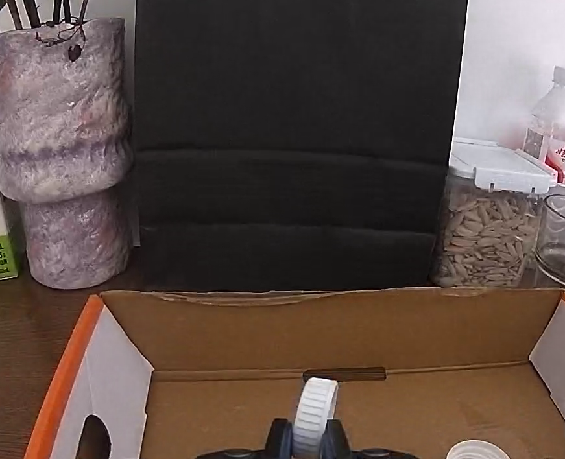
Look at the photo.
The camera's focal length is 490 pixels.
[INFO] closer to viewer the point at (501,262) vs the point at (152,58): The point at (152,58)
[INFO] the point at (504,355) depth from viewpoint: 0.331 meters
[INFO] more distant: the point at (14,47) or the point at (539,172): The point at (539,172)
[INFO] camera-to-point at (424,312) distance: 0.307 meters
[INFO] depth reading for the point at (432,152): 0.374 meters
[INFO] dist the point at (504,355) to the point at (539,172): 0.178 meters
